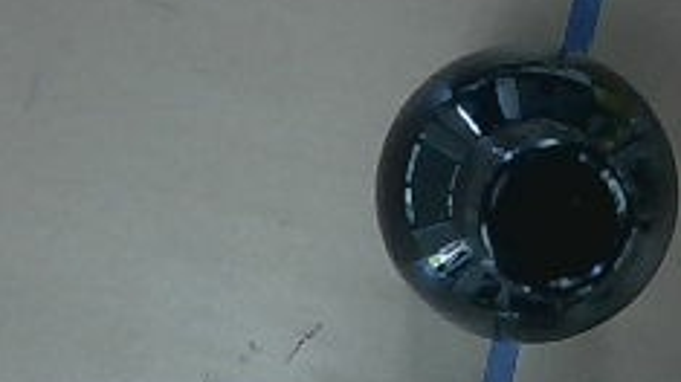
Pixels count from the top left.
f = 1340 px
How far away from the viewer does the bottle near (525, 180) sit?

22.1 cm

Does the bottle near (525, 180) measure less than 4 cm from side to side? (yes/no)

no

